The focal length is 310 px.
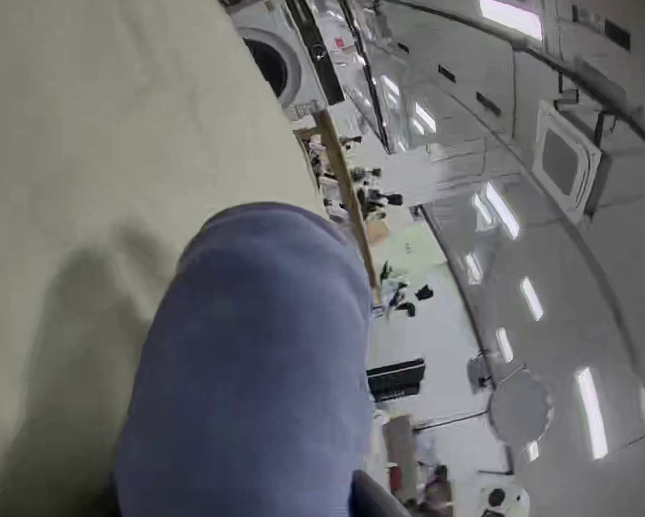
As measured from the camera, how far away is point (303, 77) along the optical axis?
1290 mm

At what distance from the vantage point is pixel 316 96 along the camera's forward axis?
1370 millimetres

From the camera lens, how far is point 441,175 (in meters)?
6.700

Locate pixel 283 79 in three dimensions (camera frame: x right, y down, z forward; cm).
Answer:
(-12.9, -81.8, 130.3)

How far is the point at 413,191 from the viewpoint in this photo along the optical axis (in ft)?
22.457

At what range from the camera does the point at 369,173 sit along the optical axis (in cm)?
576.8

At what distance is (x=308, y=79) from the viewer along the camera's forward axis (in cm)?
129.9

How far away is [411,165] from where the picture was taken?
6655 millimetres

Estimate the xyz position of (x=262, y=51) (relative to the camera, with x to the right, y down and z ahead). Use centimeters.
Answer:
(-19.6, -90.9, 118.5)

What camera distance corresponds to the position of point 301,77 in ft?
4.218

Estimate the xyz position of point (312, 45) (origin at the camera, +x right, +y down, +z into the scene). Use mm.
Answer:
(14, -913, 1183)

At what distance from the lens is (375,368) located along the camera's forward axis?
225.32 inches
